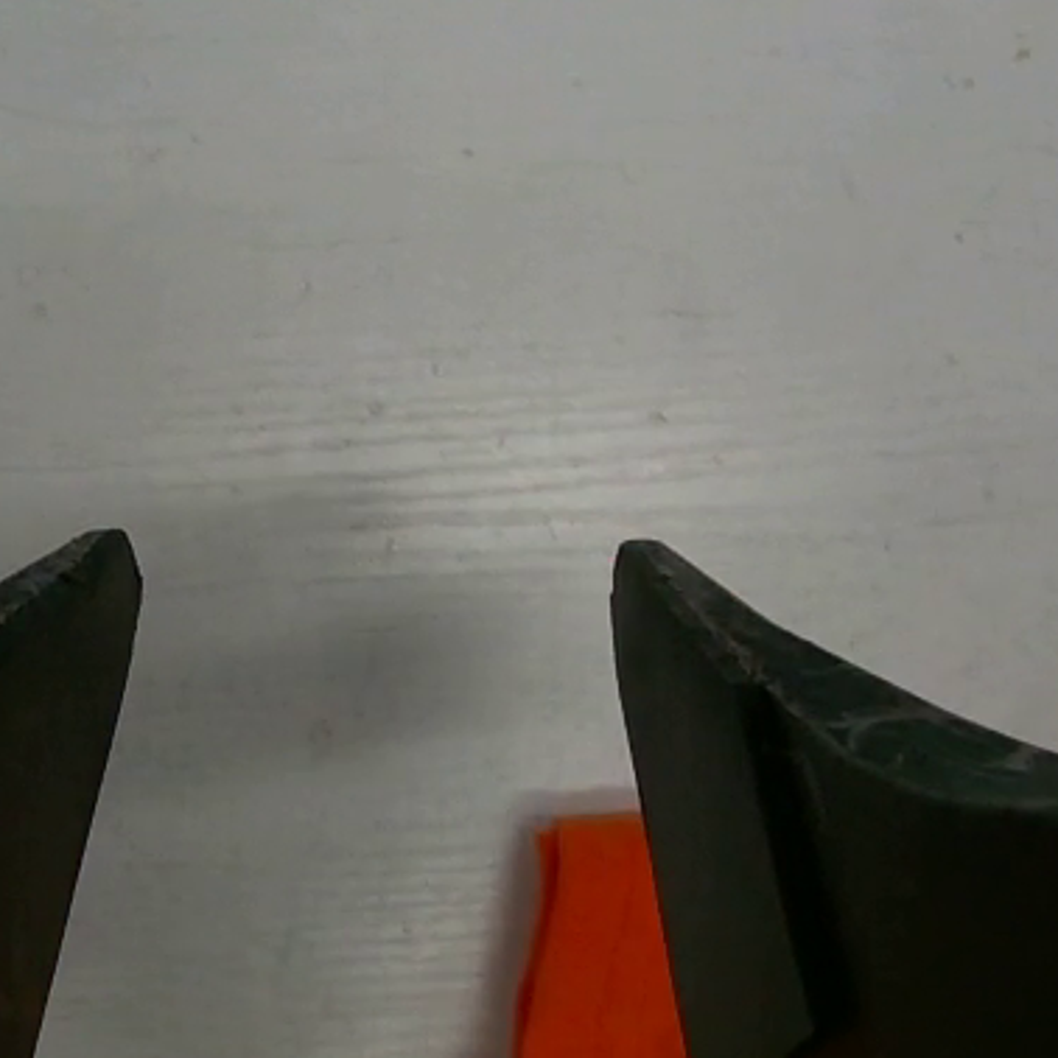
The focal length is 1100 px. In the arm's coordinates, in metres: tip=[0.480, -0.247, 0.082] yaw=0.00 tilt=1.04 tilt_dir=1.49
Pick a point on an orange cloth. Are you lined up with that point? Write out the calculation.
Orange cloth: at (600, 1037)
Where the gripper would land if it went straight down: (336, 576)
Gap right in the picture ≈ 0.049 m
Gap up in the picture ≈ -0.084 m
Picture right, in the arm's axes = (cos(yaw), sin(yaw)) = (cos(0.00), sin(0.00)) = (1.000, 0.000)
Picture up, in the arm's axes = (-sin(yaw), cos(yaw)) = (0.000, 1.000)
Move = gap right * picture right + gap up * picture up = 0.049 * (1.000, 0.000) + (-0.084) * (0.000, 1.000) = (0.049, -0.084) m
Goal = tip + move = (0.480, -0.247) + (0.049, -0.084) = (0.529, -0.331) m
Distance to move = sqrt(0.049^2 + (-0.084)^2) = 0.097 m
Lined up (within 0.02 m)? 0.097 >= 0.02, so no
